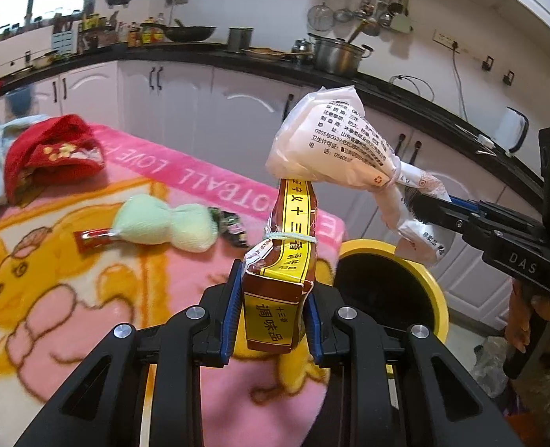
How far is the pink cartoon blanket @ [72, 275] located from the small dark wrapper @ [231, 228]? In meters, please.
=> Best guess: 0.22 meters.
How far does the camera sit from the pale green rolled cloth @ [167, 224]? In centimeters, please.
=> Close to 27 centimeters.
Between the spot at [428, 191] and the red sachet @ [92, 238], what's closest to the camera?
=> The nearer one is the spot at [428, 191].
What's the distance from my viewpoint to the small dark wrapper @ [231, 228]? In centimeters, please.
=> It's 32 centimeters away.
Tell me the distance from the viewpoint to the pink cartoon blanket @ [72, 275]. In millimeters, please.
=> Its depth is about 214 millimeters.
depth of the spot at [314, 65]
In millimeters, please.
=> The spot at [314, 65] sits about 901 millimeters away.
